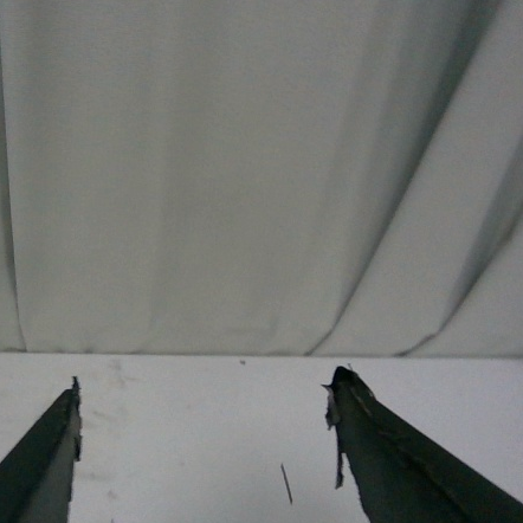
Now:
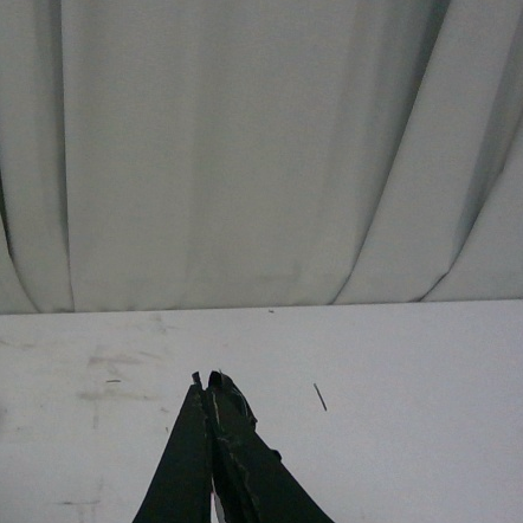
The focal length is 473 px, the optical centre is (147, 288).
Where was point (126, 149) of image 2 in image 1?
[82, 193]
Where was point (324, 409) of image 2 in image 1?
[290, 500]
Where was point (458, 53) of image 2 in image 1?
[478, 112]
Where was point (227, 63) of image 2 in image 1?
[207, 103]
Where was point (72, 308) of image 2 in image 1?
[24, 348]
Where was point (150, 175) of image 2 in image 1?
[111, 222]
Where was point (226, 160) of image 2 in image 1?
[200, 210]
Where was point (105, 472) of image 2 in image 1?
out of view
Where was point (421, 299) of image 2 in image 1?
[406, 355]
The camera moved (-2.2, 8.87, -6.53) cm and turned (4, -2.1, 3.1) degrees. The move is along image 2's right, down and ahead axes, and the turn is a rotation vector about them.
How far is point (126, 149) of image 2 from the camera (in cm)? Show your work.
In image 1: (82, 193)
Lens distortion: small
Without the rotation = (82, 193) rotated by (-4, 2.1, -3.1) degrees = (96, 230)
Shift in y = 230 - 149 = 81 px
Pixels from centre = 230 - 288 = -58 px
Depth = (focal length * move down - pixels from centre * move ahead) / shift = (473 * 8.87 - (-58) * (-6.53)) / 81 = (4195.51 - 378.74) / 81 = 3816.77 / 81 = 47.1 cm
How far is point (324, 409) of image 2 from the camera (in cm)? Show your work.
In image 1: (290, 500)
Lens distortion: small
Without the rotation = (290, 500) rotated by (-4, 2.1, -3.1) degrees = (327, 535)
Shift in y = 535 - 409 = 126 px
Pixels from centre = 535 - 288 = 247 px
Depth = (focal length * move down - pixels from centre * move ahead) / shift = (473 * 8.87 - 247 * (-6.53)) / 126 = (4195.51 - (-1612.91)) / 126 = 5808.42 / 126 = 46.1 cm
